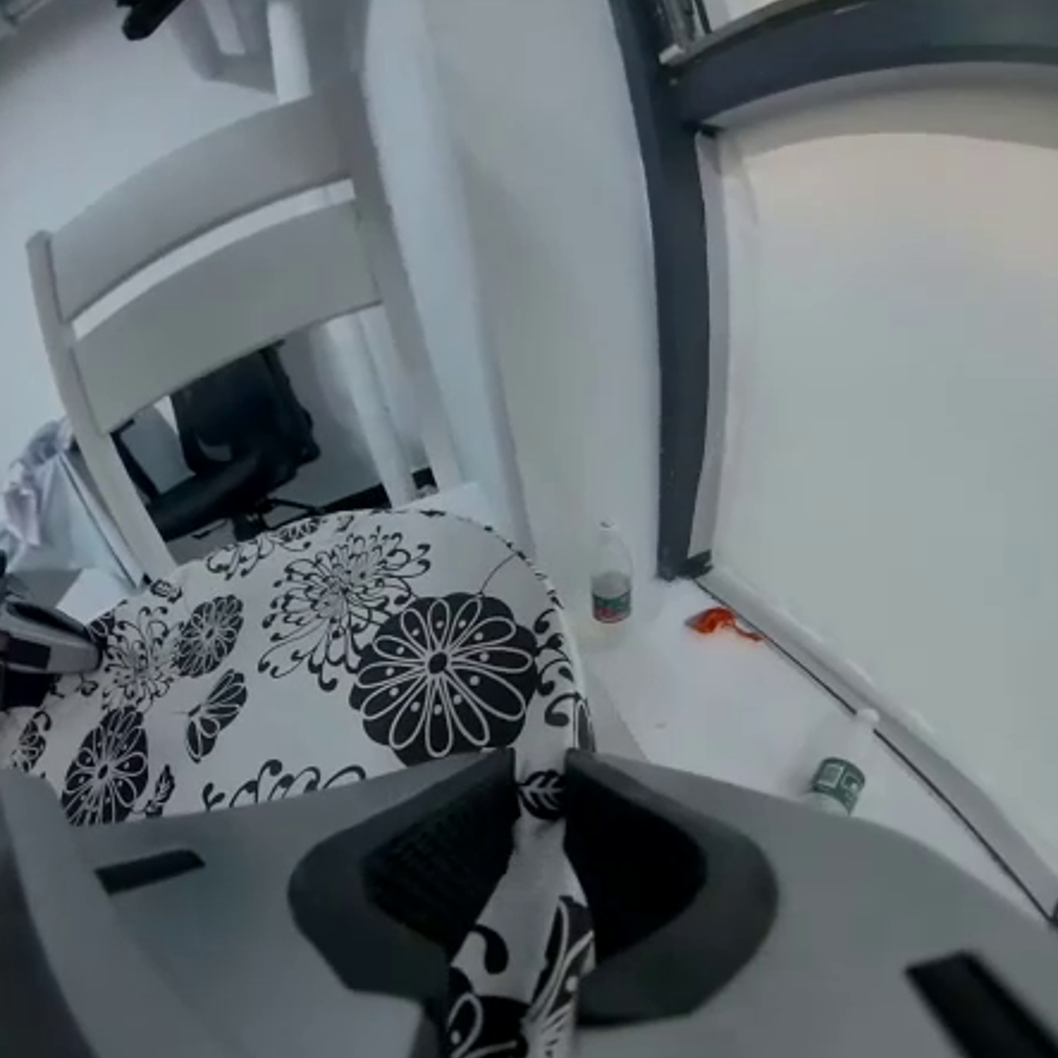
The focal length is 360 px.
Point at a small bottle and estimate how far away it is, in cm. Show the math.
Pixel: (610, 562)
Endpoints: (611, 524), (611, 624)
Apparent size = 624 − 524 = 100 px
Actual size ≈ 16.1 cm
Depth = focal length × actual size / apparent size = 360 × 16.1 / 100 = 58.0 cm
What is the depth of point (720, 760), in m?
0.457
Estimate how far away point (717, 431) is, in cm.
53.9
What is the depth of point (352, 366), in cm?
86.1
